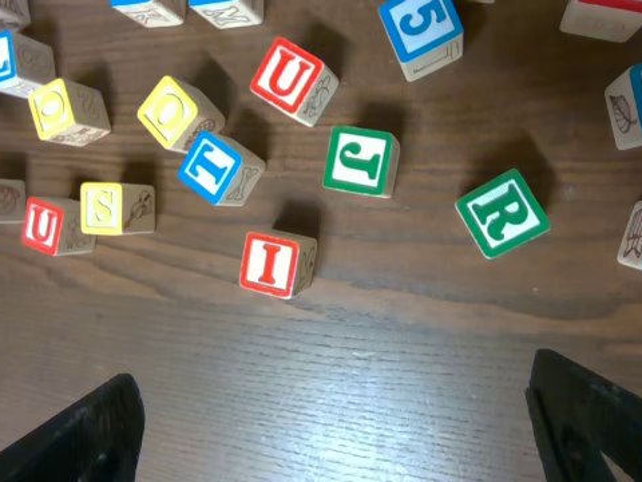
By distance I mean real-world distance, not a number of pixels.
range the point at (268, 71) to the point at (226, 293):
5 inches
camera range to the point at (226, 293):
10 inches
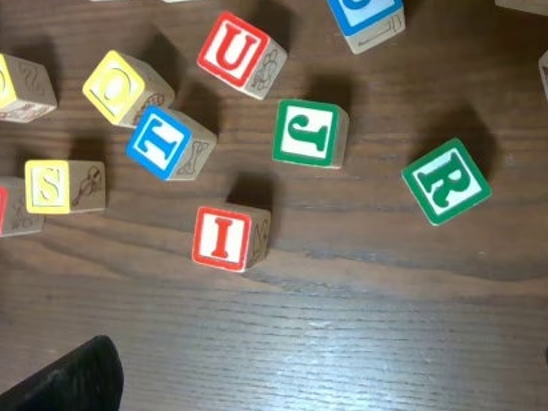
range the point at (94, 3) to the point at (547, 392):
13 inches
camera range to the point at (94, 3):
11 inches
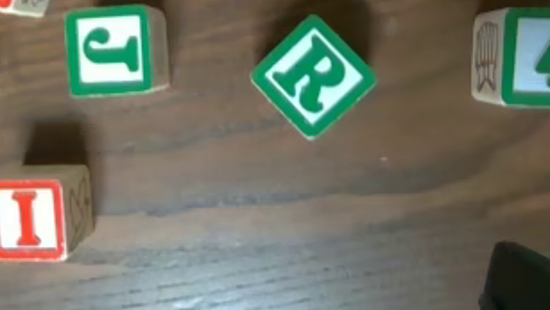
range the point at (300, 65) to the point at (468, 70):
3 inches
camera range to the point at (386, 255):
9 inches
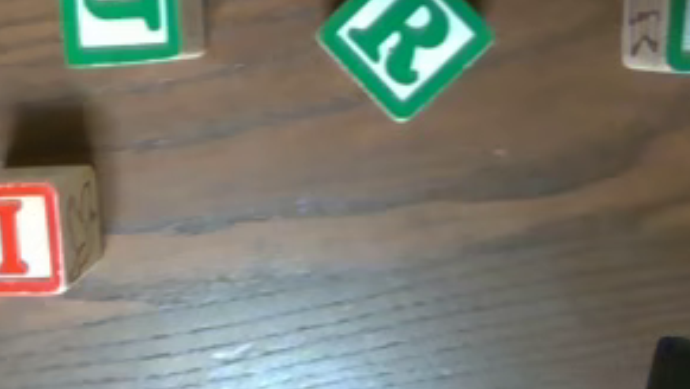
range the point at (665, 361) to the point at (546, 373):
5 inches
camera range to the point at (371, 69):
7 inches
